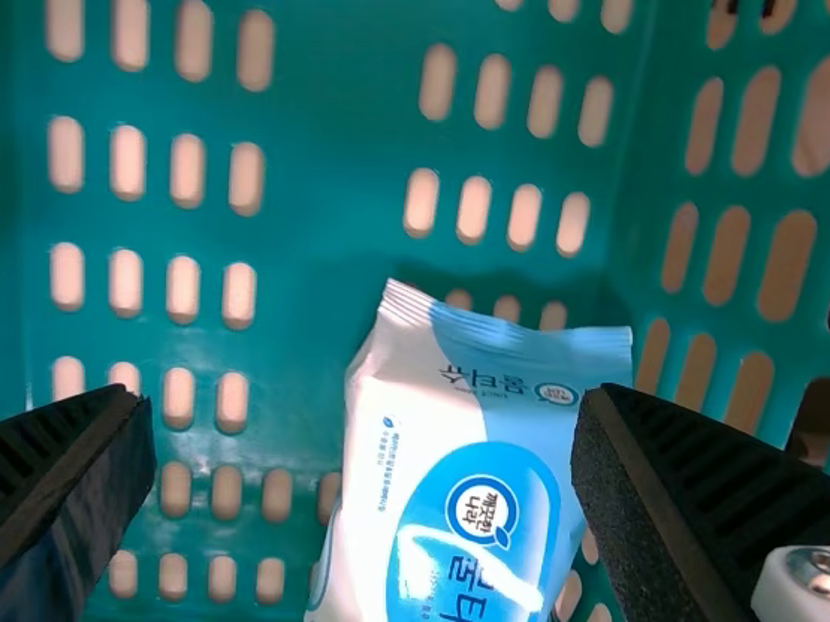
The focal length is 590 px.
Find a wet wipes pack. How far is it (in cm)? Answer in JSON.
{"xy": [455, 531], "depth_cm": 16.0}
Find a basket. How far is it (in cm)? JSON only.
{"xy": [180, 190], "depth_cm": 17.4}
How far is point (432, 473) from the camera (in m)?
0.158
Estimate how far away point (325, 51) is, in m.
0.167
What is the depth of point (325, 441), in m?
0.205
